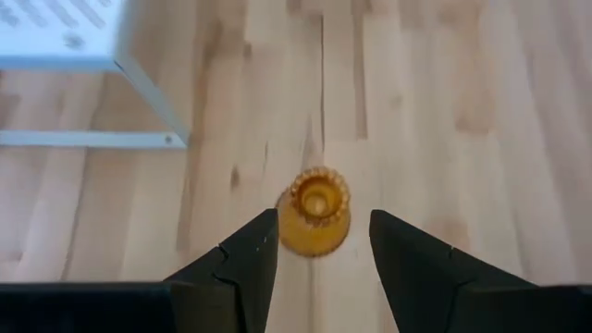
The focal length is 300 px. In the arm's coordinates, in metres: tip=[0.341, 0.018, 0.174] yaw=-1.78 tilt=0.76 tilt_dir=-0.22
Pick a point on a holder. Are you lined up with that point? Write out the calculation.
Holder: pixel (314, 210)
Where the gripper would land if it went straight down: (309, 266)
Gap right in the image ~ 0.001 m
Gap up in the image ~ 0.026 m
Image right, in the arm's axes = (cos(yaw), sin(yaw)) = (cos(-1.78), sin(-1.78)) = (-0.208, -0.978)
Image up, in the arm's axes = (-sin(yaw), cos(yaw)) = (0.978, -0.208)
Move = gap right * image right + gap up * image up = 0.001 * (-0.208, -0.978) + 0.026 * (0.978, -0.208) = (0.025, -0.006) m
Goal = tip + move = (0.341, 0.018) + (0.025, -0.006) = (0.366, 0.012) m
Length of the move = sqrt(0.025**2 + (-0.006)**2) = 0.026 m
Lined up (within 0.02 m)? 0.026 >= 0.02, so no
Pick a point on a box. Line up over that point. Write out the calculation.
Box: pixel (65, 38)
Where the gripper would land if it went straight down: (309, 266)
Gap right in the image ~ -0.143 m
Gap up in the image ~ 0.110 m
Image right, in the arm's axes = (cos(yaw), sin(yaw)) = (cos(-1.78), sin(-1.78)) = (-0.208, -0.978)
Image up, in the arm's axes = (-sin(yaw), cos(yaw)) = (0.978, -0.208)
Move = gap right * image right + gap up * image up = -0.143 * (-0.208, -0.978) + 0.110 * (0.978, -0.208) = (0.137, 0.117) m
Goal = tip + move = (0.341, 0.018) + (0.137, 0.117) = (0.478, 0.135) m
Length of the move = sqrt(0.137**2 + 0.117**2) = 0.180 m
Already lined up (within 0.02 m)? 0.180 >= 0.02, so no
